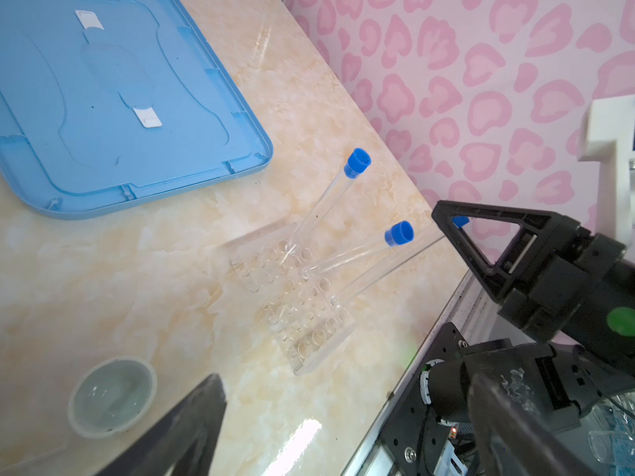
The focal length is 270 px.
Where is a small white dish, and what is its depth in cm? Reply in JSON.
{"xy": [112, 395], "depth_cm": 19.3}
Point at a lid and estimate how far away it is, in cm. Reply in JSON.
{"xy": [114, 119], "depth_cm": 28.2}
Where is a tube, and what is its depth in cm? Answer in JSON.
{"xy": [400, 233], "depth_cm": 20.0}
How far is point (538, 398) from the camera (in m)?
0.234
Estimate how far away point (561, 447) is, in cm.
6.2
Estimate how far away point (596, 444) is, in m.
0.473
